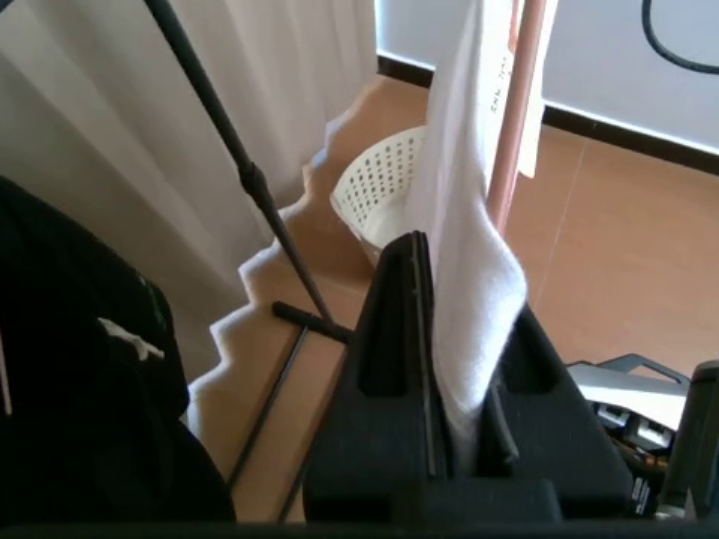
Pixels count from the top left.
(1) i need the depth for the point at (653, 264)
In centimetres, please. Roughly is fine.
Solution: The camera is 138 centimetres from the point at (653, 264).
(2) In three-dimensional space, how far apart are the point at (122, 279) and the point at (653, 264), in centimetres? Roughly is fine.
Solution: Best guess: 139 centimetres.
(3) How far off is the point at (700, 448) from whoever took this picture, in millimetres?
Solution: Roughly 447 millimetres from the viewpoint.
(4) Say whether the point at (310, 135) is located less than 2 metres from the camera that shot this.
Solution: Yes.
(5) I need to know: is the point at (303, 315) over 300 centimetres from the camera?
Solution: No.
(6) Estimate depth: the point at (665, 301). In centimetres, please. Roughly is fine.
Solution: Approximately 133 centimetres.
